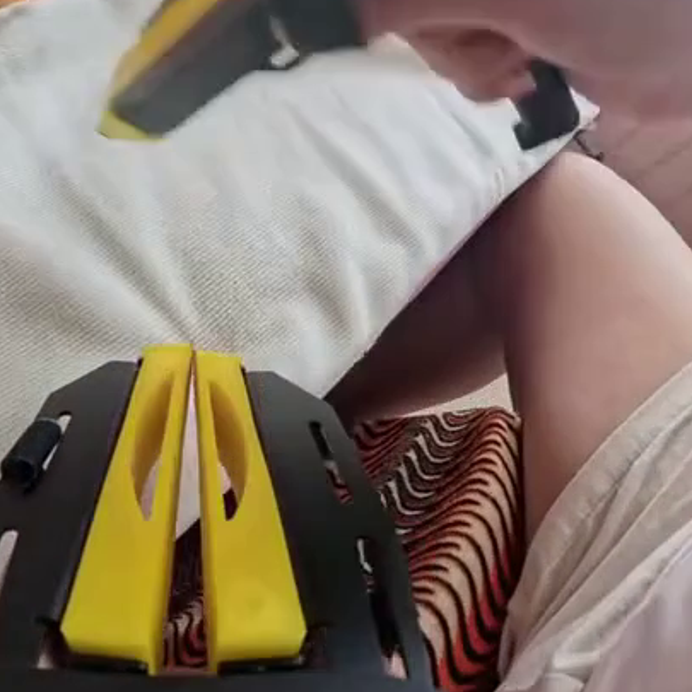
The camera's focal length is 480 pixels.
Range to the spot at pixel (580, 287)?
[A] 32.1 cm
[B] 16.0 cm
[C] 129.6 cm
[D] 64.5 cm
[A]
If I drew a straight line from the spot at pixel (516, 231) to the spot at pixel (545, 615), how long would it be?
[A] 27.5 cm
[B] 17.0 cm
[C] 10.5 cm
[A]
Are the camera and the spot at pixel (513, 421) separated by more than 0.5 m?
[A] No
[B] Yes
[A]
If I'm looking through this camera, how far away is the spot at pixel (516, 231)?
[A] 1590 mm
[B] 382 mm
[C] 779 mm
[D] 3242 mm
[B]
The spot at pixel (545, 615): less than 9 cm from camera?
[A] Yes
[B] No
[B]
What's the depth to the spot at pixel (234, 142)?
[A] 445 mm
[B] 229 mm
[B]
